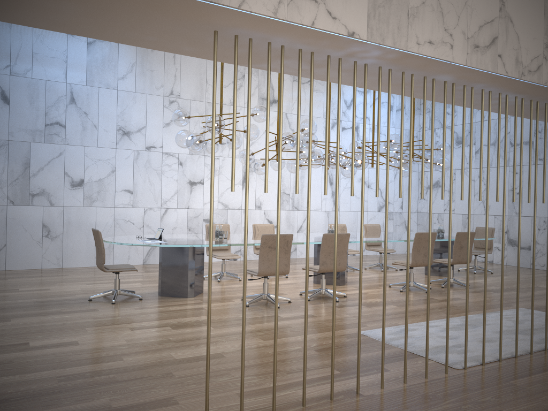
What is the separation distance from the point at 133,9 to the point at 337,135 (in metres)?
1.56

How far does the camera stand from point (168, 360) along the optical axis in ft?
13.6

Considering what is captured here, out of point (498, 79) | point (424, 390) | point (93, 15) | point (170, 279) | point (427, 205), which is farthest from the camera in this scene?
point (427, 205)

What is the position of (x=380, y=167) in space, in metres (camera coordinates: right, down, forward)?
(3.09, -1.11, 13.80)

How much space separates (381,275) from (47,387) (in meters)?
7.29

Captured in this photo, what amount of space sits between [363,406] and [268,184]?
8.91 meters

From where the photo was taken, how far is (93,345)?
4.53m

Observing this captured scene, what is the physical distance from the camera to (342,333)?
520 centimetres

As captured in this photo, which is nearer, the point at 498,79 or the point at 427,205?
the point at 498,79

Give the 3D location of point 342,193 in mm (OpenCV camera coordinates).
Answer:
(1903, -333, 13132)

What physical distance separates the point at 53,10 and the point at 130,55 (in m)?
7.93

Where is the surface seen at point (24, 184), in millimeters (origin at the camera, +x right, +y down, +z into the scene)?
(-4858, -412, 9255)

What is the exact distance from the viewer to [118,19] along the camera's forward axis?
114 inches

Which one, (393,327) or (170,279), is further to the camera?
(170,279)

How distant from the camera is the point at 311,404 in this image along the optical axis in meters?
3.32

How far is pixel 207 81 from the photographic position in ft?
36.5

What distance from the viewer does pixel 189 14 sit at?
2.80 meters

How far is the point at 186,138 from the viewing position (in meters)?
6.94

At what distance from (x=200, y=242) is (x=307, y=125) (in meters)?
2.50

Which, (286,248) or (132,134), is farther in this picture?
(132,134)

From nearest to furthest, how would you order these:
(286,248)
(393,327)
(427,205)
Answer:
(393,327), (286,248), (427,205)

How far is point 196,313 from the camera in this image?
19.6ft

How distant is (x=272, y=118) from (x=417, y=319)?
7.32 m
